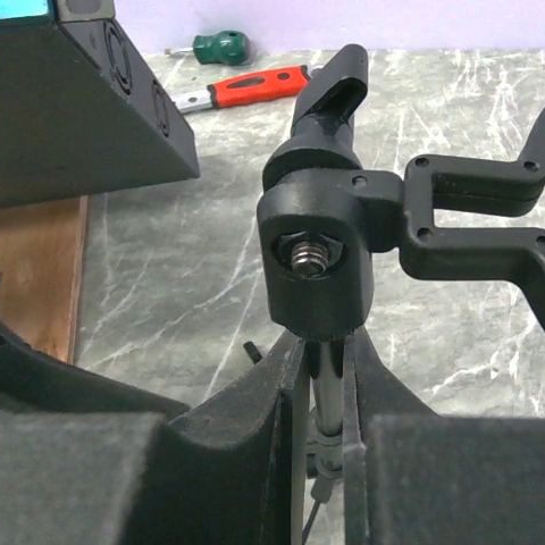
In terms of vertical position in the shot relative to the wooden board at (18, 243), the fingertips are further down.
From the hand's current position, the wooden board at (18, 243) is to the left.
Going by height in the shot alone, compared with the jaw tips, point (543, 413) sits lower.
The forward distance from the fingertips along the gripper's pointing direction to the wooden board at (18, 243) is 20.2 cm.
